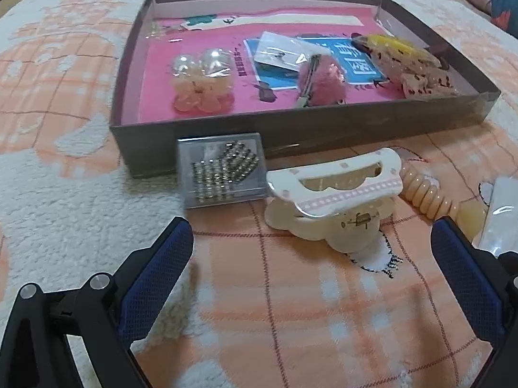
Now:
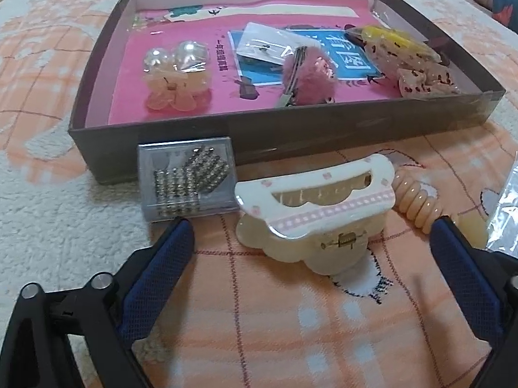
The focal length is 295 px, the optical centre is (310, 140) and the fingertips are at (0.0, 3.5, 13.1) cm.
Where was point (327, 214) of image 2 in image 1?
[345, 197]
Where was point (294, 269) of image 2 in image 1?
[316, 248]
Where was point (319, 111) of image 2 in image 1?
[332, 112]
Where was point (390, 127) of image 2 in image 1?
[395, 126]
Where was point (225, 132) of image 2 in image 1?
[252, 129]
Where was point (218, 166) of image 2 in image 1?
[249, 158]
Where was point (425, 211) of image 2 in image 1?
[428, 198]
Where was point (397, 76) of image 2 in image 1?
[401, 80]
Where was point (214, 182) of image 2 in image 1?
[245, 173]
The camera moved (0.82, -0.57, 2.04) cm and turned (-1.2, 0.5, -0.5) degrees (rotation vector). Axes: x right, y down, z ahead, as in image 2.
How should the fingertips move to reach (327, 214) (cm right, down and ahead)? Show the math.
Match in image 1: (345, 197)
Lens distortion: small
Corrected for the turn = (345, 197) rotated by (1.2, -0.5, 0.5) degrees = (342, 191)
Shift in y = 191 - 214 = -23 px
Pixels from centre = 191 - 140 = 51 px
Depth = (focal length × move down - pixels from centre × move ahead) / shift = (295 × (-0.57) - 51 × 2.04) / (-23) = (-168.15 - 104.04) / (-23) = -272.19 / (-23) = 11.8 cm
Right of the camera = (x - centre x) × depth / focal length = (327 - 310) × 11.8 / 295 = 0.7 cm
Down from the camera = (y - centre y) × depth / focal length = (214 - 140) × 11.8 / 295 = 3.0 cm
From the fingertips = (right, down, depth) - fingertips = (0.7, 3.0, 11.8) - (0.0, 3.5, 13.1) = (0.7, -0.5, -1.3) cm
Is that point where the fingertips would close? yes
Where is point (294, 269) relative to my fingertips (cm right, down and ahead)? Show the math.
Match in image 1: (316, 248)
Lens distortion: too large to triangulate
Depth ≈ 11.7 cm
Right of the camera ≈ -0.7 cm
Down from the camera ≈ 5.5 cm
From the fingertips = (right, down, depth) - fingertips = (-0.7, 5.5, 11.7) - (0.0, 3.5, 13.1) = (-0.7, 2.0, -1.4) cm
Is that point where the fingertips would close? maybe
